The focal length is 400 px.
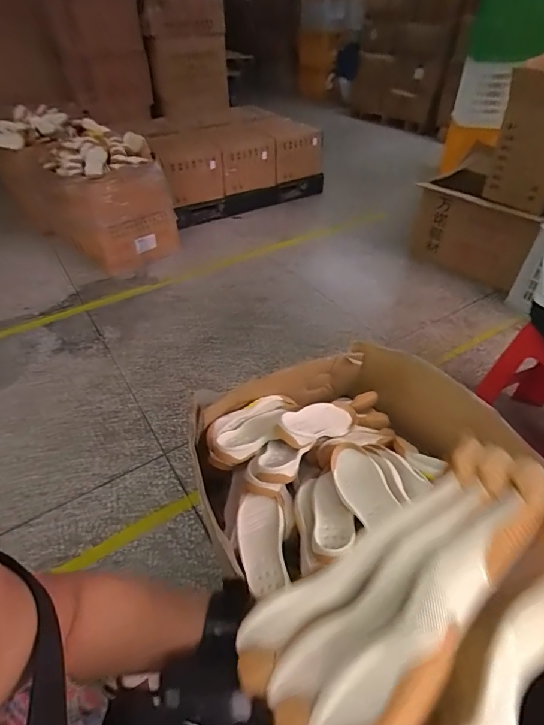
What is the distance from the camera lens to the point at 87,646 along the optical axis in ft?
0.953

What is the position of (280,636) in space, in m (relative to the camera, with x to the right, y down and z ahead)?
(0.005, 0.164, 0.240)

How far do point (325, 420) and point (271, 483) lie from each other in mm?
208

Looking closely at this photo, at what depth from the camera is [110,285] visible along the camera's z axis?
202.5 cm

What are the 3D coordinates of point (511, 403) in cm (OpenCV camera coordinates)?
(87.1, 14.9, 145.8)

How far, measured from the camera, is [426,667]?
0.664 ft

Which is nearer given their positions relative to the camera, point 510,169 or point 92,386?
point 92,386

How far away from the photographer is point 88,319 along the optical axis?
1.889 metres

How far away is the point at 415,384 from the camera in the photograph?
928mm

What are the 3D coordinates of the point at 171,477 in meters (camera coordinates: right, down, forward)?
(-0.316, 0.361, 1.253)

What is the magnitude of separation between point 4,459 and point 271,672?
1421mm

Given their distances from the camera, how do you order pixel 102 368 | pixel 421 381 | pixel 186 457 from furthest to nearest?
pixel 102 368
pixel 186 457
pixel 421 381

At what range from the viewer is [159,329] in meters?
1.805

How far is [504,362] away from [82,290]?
1873 mm

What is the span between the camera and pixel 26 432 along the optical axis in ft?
4.564

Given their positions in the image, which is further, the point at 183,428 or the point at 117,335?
the point at 117,335

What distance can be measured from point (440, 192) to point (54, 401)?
2.049 m

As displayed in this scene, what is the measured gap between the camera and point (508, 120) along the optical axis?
173.1cm

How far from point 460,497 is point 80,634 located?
0.289 metres

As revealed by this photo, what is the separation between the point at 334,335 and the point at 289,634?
5.187ft

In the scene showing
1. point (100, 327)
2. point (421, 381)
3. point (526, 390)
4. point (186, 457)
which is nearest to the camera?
point (421, 381)

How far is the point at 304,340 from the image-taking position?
177.3 cm
